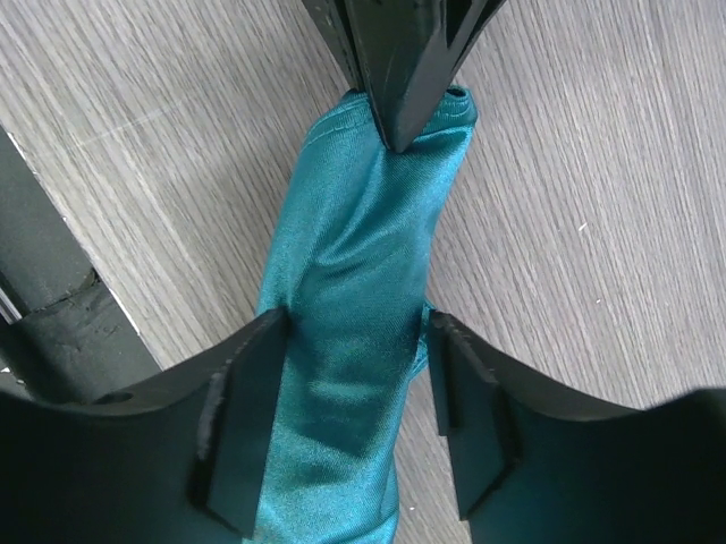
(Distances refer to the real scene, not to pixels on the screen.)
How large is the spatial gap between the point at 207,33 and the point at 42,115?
0.190 ft

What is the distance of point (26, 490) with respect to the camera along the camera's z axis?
4.2 centimetres

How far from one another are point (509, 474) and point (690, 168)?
18.0 centimetres

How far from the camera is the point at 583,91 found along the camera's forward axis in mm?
171

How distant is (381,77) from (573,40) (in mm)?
104

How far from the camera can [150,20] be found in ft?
0.455

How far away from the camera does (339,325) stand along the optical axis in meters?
0.140

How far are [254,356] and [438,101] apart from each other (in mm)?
88

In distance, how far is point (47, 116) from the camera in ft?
0.455

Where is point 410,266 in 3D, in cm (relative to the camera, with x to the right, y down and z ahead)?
(1.4, -0.1, 14.1)

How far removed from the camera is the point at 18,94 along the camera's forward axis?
136 millimetres

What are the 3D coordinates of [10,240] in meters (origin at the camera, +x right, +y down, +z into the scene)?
(-0.126, -0.011, 0.156)

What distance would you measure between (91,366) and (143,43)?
0.121 m

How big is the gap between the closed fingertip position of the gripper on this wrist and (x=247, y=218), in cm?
5.4

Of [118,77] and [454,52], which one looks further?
[118,77]

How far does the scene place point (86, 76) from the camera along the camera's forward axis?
139 mm

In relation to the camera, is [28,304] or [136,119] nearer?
[136,119]

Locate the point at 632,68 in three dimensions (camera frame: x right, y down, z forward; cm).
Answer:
(10.5, -8.0, 17.2)

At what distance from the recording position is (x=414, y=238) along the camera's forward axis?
14.0cm

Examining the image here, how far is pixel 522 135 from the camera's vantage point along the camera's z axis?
6.68 inches

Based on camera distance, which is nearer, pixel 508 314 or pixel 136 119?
pixel 136 119

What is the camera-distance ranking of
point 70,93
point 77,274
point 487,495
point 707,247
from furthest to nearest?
point 707,247 → point 77,274 → point 70,93 → point 487,495

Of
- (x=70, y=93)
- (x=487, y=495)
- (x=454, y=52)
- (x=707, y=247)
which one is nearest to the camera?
(x=487, y=495)

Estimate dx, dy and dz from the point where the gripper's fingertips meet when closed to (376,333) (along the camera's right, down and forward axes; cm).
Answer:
(0.6, 0.2, -0.8)

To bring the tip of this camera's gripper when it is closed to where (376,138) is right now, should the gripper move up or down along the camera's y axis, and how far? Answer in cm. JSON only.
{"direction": "up", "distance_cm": 5.6}

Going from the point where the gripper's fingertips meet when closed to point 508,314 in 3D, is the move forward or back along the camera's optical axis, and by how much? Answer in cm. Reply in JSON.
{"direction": "forward", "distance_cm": 3.6}
